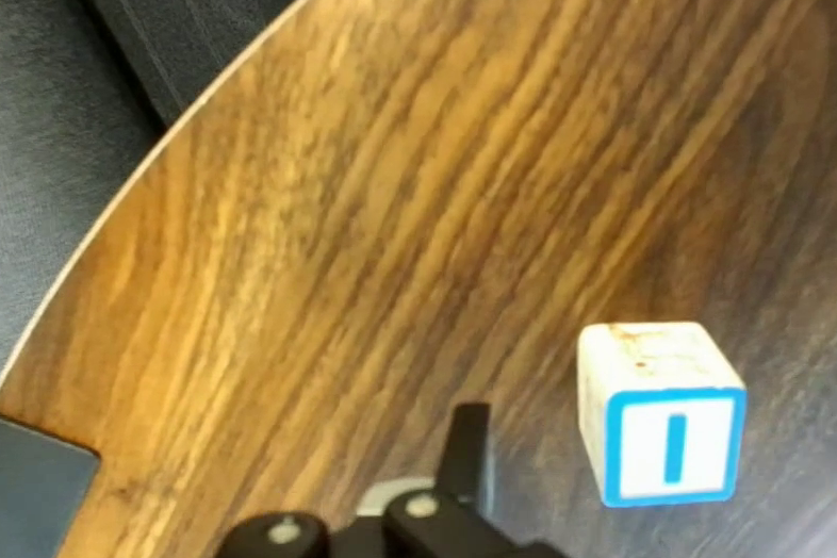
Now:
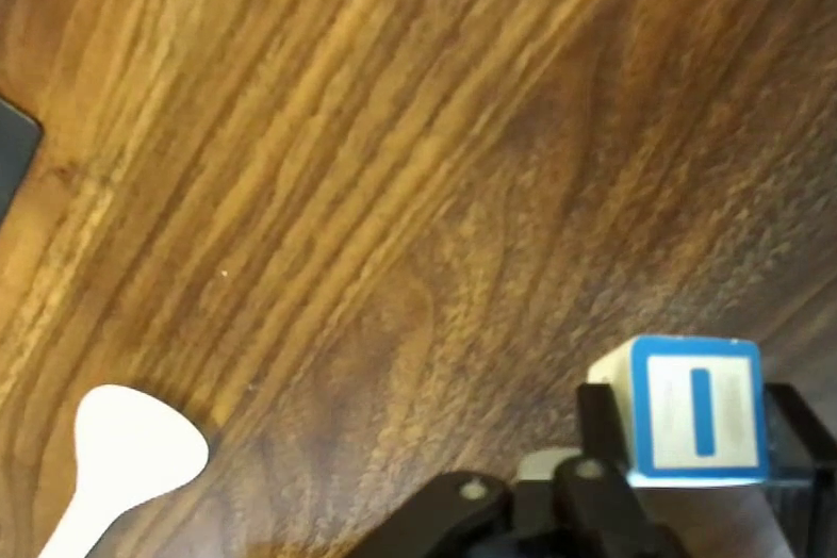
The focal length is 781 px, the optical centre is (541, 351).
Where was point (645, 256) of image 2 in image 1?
hidden
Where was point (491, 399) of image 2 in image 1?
out of view
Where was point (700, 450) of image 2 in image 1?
moved
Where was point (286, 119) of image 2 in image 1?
[353, 399]
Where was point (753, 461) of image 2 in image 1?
moved
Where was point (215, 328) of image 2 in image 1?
out of view
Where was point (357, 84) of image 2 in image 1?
[421, 356]
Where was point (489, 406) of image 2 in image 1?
out of view
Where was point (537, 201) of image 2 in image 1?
hidden
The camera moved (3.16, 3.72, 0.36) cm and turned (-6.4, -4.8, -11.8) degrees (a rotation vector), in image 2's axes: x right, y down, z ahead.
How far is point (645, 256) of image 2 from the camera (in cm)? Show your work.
Same point in image 1: hidden, so can't triangulate
Estimated depth ≈ 19.6 cm
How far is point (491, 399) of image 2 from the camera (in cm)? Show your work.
Same point in image 1: out of view, so can't triangulate
Estimated depth ≈ 22.6 cm
